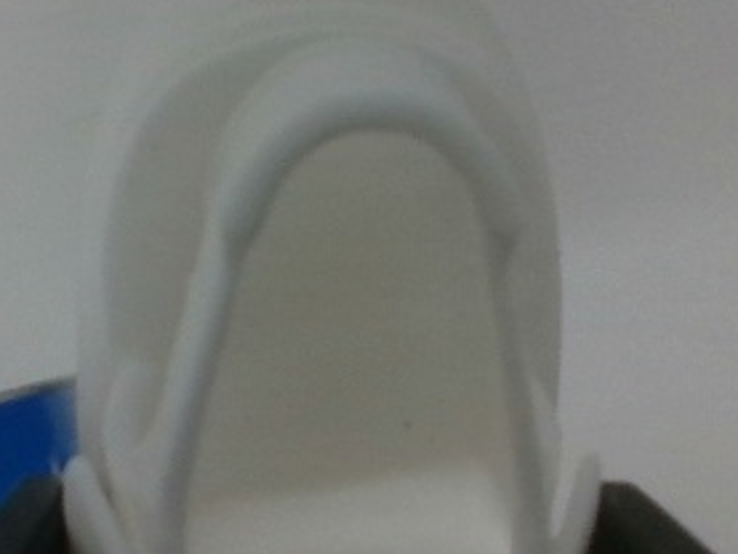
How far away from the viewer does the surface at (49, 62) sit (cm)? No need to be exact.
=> Roughly 22 cm
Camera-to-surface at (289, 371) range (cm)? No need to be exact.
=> Roughly 21 cm
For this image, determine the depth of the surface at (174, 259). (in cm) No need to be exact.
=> Roughly 21 cm
